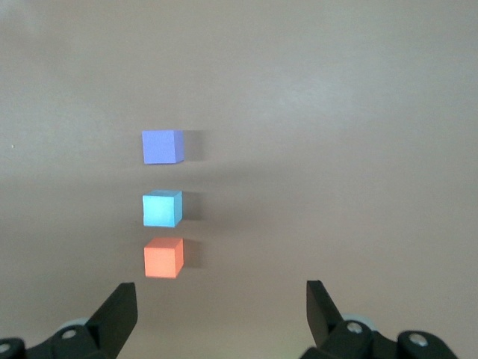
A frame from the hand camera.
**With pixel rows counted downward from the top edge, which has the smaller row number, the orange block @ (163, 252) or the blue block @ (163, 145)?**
the blue block

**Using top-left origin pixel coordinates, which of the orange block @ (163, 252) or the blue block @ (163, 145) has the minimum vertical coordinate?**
the blue block

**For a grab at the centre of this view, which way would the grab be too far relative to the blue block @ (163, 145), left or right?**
right

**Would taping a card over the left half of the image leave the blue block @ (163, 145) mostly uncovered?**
no

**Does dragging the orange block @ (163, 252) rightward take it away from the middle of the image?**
no

